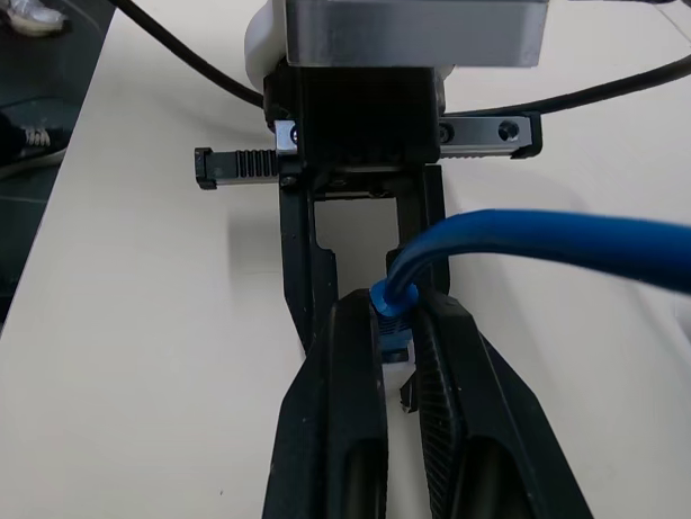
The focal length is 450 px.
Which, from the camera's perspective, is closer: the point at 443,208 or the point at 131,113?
the point at 443,208

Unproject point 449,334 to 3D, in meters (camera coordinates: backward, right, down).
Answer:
(-0.074, 0.017, 0.013)

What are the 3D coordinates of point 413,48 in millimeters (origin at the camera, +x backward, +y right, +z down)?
(-71, 11, -34)

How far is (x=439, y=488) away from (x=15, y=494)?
0.130 metres

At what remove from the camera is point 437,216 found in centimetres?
13.3

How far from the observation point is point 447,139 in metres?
0.129

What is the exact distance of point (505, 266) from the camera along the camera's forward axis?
17.9 cm

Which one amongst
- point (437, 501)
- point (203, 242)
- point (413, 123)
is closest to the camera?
point (437, 501)

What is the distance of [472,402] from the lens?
0.206 ft

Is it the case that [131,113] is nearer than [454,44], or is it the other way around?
[454,44]

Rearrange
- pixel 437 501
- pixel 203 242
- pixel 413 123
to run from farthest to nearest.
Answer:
pixel 203 242 → pixel 413 123 → pixel 437 501

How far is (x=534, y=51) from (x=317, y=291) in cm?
8.0

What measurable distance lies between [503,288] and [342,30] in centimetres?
13.0

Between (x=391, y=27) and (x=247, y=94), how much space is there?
0.144 meters

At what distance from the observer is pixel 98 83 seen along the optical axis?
0.703ft

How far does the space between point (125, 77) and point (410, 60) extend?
19.6cm

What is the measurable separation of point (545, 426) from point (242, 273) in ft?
0.409

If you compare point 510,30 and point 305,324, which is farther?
point 305,324

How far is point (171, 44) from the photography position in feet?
0.642

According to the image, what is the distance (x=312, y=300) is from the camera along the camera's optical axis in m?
0.127

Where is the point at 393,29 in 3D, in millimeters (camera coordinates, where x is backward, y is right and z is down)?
(-69, 8, -36)

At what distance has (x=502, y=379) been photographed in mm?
68

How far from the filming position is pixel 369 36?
0.071m
